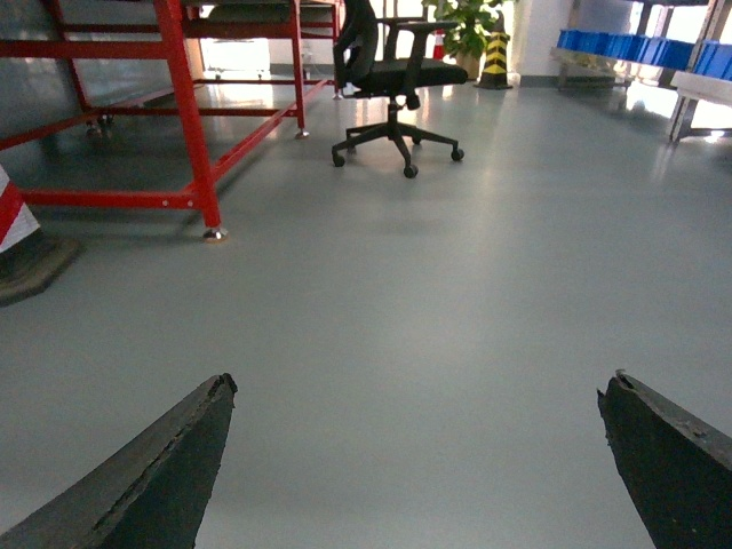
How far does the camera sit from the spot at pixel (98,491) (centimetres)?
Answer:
6.8 centimetres
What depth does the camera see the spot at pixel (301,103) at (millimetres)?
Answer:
2587 millimetres
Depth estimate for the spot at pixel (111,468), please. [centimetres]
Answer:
7.3 centimetres
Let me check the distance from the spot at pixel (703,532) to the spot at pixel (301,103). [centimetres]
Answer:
276.9 centimetres
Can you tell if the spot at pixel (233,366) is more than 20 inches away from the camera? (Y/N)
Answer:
Y
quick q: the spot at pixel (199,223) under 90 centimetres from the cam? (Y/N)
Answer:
N
